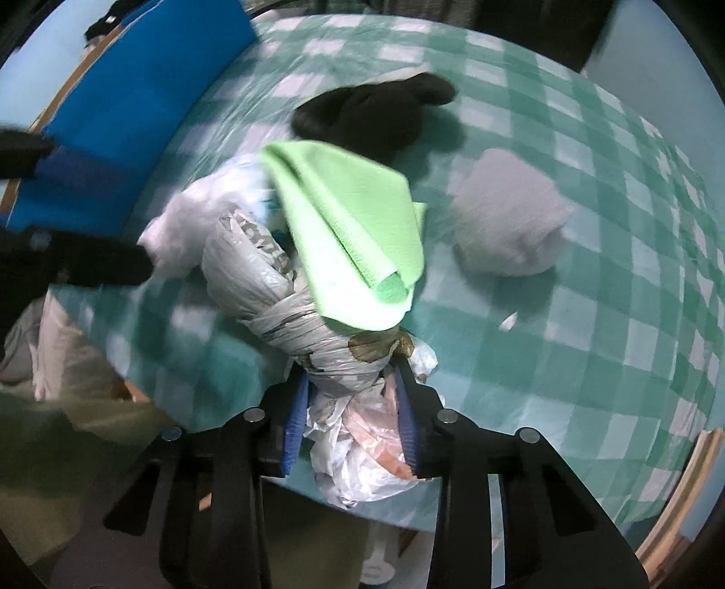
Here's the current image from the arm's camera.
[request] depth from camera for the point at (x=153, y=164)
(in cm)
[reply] 17.8 cm
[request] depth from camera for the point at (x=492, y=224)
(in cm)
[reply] 10.0 cm
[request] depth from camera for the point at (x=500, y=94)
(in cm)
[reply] 14.5 cm
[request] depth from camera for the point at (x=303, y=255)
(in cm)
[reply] 9.4 cm
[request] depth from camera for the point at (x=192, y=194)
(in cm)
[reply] 11.3 cm
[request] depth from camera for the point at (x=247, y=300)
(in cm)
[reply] 10.3 cm
